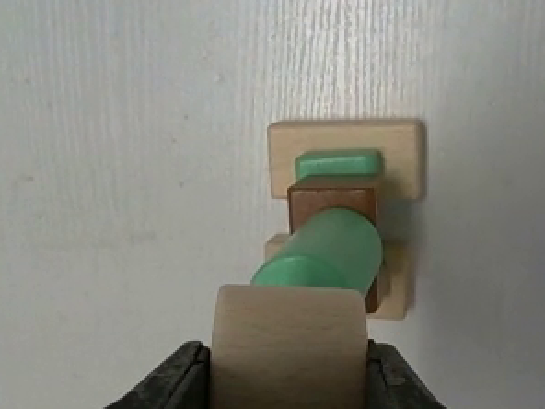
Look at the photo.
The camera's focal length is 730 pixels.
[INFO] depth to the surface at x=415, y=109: 11.4 inches.
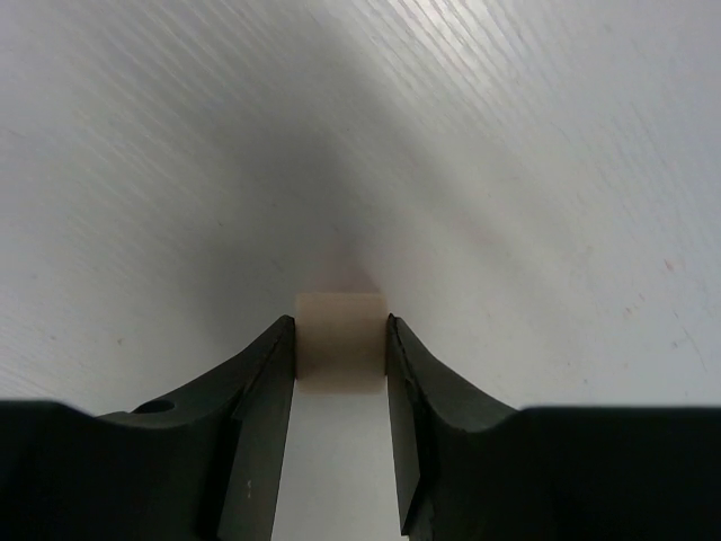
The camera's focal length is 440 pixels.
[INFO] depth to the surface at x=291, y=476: 8.0 inches.
